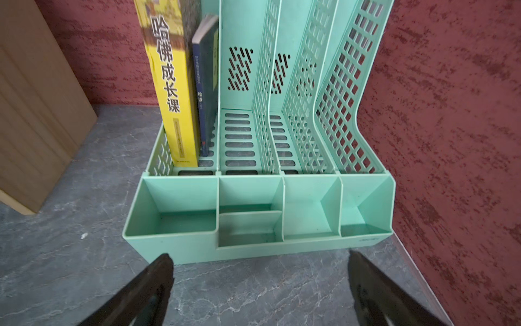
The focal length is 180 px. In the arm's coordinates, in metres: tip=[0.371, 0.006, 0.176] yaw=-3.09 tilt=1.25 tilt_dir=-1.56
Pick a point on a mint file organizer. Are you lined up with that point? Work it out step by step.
Mint file organizer: at (174, 243)
Spot straight below the gripper: (241, 314)
Gap right in the picture: about -0.074 m
Gap up in the picture: about 0.043 m
Picture right, in the arm's axes = (cos(yaw), sin(yaw)) = (cos(-3.09), sin(-3.09)) = (-0.999, -0.052)
Picture up, in the arm's axes = (-sin(yaw), cos(yaw)) = (0.052, -0.999)
Move = gap right * picture right + gap up * picture up = -0.074 * (-0.999, -0.052) + 0.043 * (0.052, -0.999) = (0.076, -0.039) m
Target = tip + move = (0.371, 0.006) + (0.076, -0.039) = (0.447, -0.033) m
Distance to move = sqrt(0.076^2 + (-0.039)^2) = 0.085 m
Lined up (within 0.02 m)? 0.085 >= 0.02, so no
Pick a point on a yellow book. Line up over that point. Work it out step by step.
Yellow book: at (169, 84)
Spot straight below the gripper: (241, 314)
Gap right in the picture: about -0.107 m
Gap up in the picture: about 0.180 m
Picture right, in the arm's axes = (cos(yaw), sin(yaw)) = (cos(-3.09), sin(-3.09)) = (-0.999, -0.052)
Picture up, in the arm's axes = (-sin(yaw), cos(yaw)) = (0.052, -0.999)
Move = gap right * picture right + gap up * picture up = -0.107 * (-0.999, -0.052) + 0.180 * (0.052, -0.999) = (0.116, -0.174) m
Target = tip + move = (0.371, 0.006) + (0.116, -0.174) = (0.487, -0.168) m
Distance to move = sqrt(0.116^2 + (-0.174)^2) = 0.209 m
Lined up before moving (within 0.02 m)? 0.209 >= 0.02, so no
